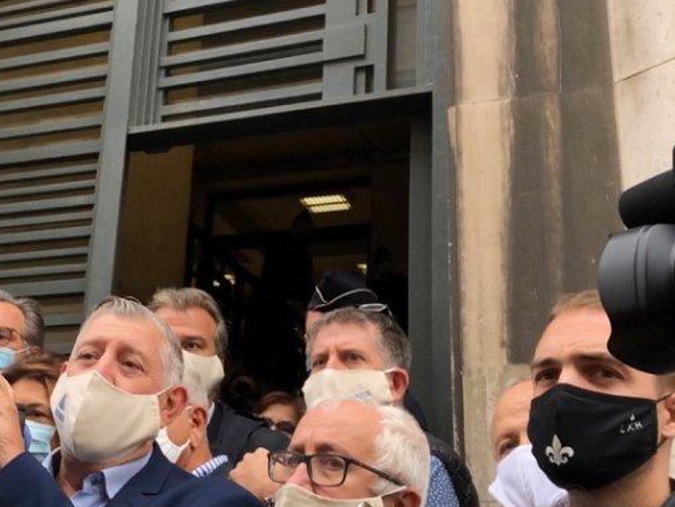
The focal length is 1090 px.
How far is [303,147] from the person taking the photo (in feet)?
27.9

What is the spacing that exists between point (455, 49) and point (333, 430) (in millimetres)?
2474

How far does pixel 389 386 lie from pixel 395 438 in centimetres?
94

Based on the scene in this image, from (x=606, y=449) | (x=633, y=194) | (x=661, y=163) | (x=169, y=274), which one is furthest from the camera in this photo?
(x=169, y=274)

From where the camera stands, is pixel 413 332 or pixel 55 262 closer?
pixel 413 332

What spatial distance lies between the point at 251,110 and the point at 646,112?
6.10 ft

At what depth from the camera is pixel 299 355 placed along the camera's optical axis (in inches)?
303

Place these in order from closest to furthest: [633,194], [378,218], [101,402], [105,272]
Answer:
1. [633,194]
2. [101,402]
3. [105,272]
4. [378,218]

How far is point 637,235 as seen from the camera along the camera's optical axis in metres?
1.62

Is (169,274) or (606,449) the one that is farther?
(169,274)

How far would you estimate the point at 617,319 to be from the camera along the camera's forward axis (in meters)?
1.59

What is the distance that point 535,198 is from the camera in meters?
4.35

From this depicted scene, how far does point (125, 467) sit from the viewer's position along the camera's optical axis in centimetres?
292

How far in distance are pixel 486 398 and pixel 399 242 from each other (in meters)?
4.83

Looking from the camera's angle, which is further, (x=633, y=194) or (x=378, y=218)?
(x=378, y=218)

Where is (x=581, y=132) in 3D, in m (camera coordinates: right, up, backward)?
(0.95, 0.47, -4.36)

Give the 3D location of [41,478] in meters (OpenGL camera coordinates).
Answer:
(-0.67, -0.51, -2.40)

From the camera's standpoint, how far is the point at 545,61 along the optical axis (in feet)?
14.9

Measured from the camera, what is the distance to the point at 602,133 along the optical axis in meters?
4.33

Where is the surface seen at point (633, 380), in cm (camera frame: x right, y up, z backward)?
(68, -29, -258)

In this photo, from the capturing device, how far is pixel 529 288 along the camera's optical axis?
423cm

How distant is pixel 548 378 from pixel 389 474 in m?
0.45

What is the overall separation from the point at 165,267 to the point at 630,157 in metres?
4.06
